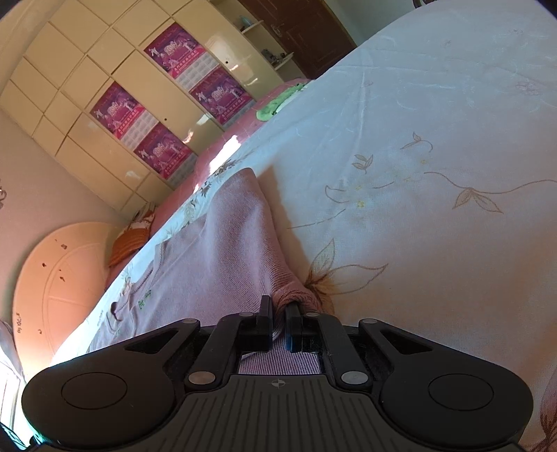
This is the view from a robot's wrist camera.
1. The white flowered bedsheet at (436, 145) and point (118, 208): which one is nearer to the camera?
the white flowered bedsheet at (436, 145)
2. Is it more than 50 cm from the camera to point (343, 74)?
nope
3. How much deeper does point (117, 317) sit in the image than the sweater at (229, 249)?
roughly 17.0 cm
4. With point (330, 192) as zero, what's the depth of point (96, 81)?
roughly 136.0 cm
